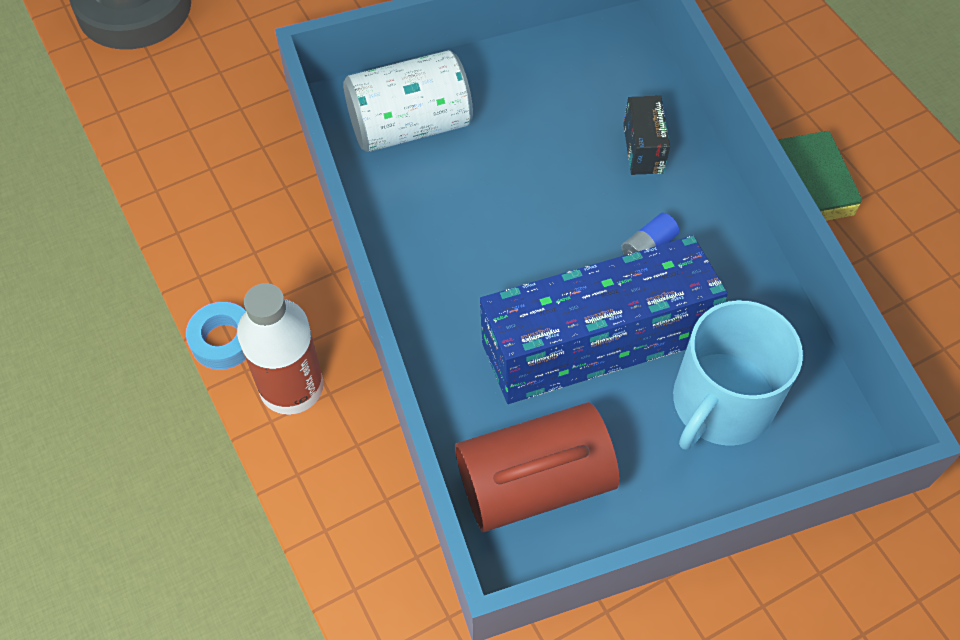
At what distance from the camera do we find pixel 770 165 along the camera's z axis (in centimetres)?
101.8

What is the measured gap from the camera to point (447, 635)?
871mm

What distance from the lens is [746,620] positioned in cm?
87.8

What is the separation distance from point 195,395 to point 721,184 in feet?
3.147

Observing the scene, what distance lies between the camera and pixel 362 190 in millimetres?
1077

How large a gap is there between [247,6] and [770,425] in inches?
27.46

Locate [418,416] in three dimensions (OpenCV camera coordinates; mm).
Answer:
(-48, 76, 881)

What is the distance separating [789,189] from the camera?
995mm

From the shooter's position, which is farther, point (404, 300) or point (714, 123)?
point (714, 123)

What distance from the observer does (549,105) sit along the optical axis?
3.707ft

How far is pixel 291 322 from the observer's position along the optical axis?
0.872 m

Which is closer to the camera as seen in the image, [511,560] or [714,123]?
[511,560]

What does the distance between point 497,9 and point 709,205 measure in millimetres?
298

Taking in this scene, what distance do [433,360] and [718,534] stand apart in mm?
294

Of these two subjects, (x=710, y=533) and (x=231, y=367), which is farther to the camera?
(x=231, y=367)

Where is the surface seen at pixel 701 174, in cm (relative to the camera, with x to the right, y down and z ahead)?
(21.5, -14.1, 108.8)

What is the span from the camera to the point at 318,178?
108.6 cm
